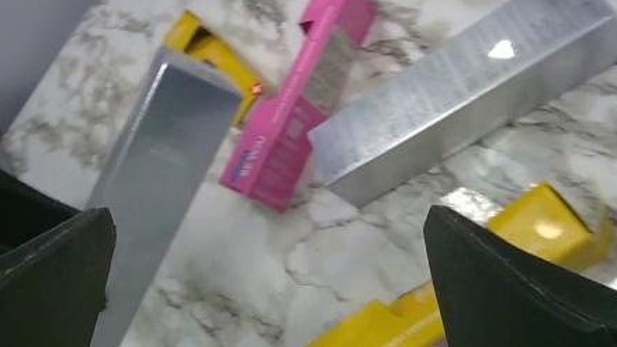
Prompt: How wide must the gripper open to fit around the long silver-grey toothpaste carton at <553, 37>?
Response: Approximately 5.4 cm

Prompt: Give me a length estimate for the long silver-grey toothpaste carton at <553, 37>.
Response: Approximately 16.7 cm

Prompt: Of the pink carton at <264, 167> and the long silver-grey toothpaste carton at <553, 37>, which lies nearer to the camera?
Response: The long silver-grey toothpaste carton

